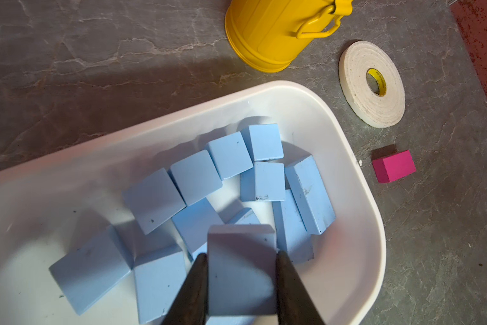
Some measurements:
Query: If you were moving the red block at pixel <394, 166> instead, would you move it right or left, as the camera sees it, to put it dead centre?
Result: left
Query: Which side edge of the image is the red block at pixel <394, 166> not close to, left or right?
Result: left
